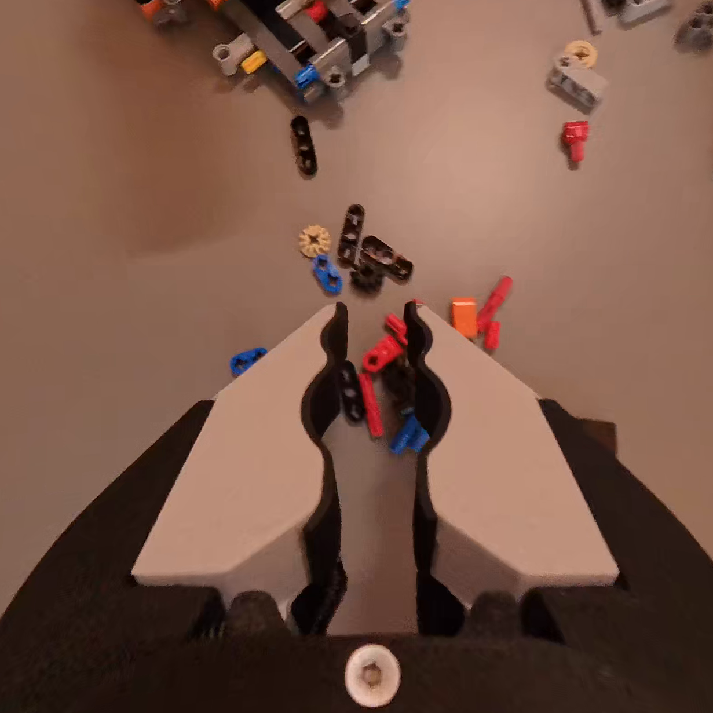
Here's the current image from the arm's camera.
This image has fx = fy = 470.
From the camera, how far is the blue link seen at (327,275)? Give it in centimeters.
18.3 centimetres.
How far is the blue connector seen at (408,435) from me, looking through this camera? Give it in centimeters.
17.2 centimetres.
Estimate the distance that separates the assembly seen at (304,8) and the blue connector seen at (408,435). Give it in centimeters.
17.1 centimetres.
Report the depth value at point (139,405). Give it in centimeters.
18.6 centimetres.
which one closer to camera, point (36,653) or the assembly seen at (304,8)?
Point (36,653).
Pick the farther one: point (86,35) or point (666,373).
Point (86,35).
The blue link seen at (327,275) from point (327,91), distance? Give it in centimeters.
7.9 centimetres.
